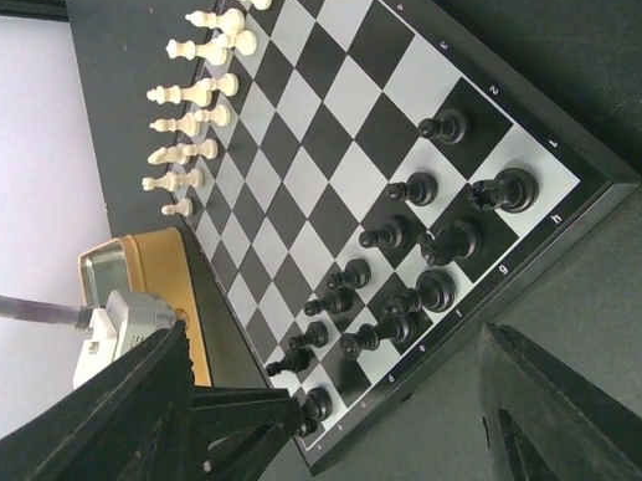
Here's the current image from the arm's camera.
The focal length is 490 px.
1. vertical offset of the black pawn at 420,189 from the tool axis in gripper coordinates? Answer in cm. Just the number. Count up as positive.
-2.5
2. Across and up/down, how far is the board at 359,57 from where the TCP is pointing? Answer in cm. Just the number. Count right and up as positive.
(1.4, 2.1)
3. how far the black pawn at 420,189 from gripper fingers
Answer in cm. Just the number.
13.1
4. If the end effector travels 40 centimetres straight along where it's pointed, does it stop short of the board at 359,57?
no
